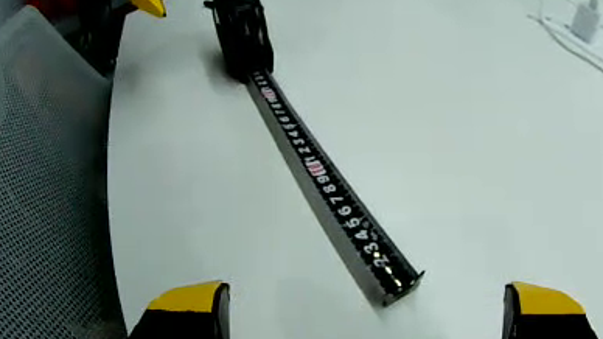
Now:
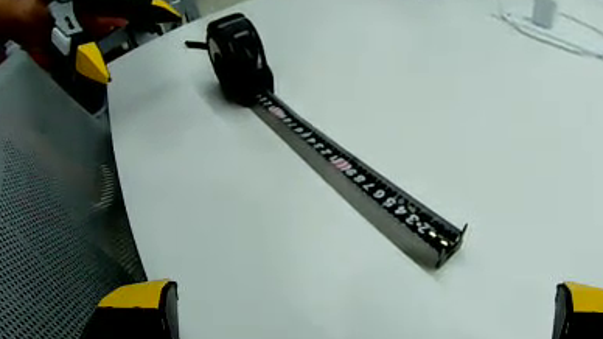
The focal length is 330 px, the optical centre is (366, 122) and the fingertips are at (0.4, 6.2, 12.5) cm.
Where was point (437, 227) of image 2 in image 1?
[395, 264]
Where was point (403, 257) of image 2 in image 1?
[353, 285]
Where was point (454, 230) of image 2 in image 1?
[411, 272]
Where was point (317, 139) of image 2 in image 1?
[300, 133]
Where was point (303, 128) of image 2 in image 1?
[290, 118]
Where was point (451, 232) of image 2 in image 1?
[408, 273]
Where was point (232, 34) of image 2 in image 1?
[234, 7]
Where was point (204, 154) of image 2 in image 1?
[190, 130]
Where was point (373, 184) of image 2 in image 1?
[342, 198]
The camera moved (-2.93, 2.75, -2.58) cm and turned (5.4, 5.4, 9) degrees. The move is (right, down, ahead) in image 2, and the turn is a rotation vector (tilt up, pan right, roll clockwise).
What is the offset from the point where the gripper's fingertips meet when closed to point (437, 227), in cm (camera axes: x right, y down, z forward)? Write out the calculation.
Same point in image 1: (395, 264)
Lens distortion: small
Corrected for the turn = (395, 264) rotated by (-5.4, -5.4, -9) degrees = (390, 297)
Shift in y = 297 - 227 = 70 px
Pixels from centre = 297 - 122 = 175 px
Depth = (focal length * move down - pixels from centre * move ahead) / shift = (330 * 2.75 - 175 * (-2.58)) / 70 = (907.5 - (-451.5)) / 70 = 1359 / 70 = 19.4 cm
Right of the camera ≈ 4.4 cm
Down from the camera ≈ 6.5 cm
From the fingertips = (right, down, depth) - fingertips = (4.4, 6.5, 19.4) - (0.4, 6.2, 12.5) = (4.0, 0.3, 6.9) cm
If I closed now, would that point be between the fingertips? no
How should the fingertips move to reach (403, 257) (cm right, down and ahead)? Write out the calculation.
Same point in image 1: (353, 285)
Lens distortion: too large to triangulate
Depth by eye ≈ 18.7 cm
Right of the camera ≈ 2.2 cm
Down from the camera ≈ 8.1 cm
From the fingertips = (right, down, depth) - fingertips = (2.2, 8.1, 18.7) - (0.4, 6.2, 12.5) = (1.8, 1.9, 6.2) cm
If I closed now, would that point be between the fingertips? no
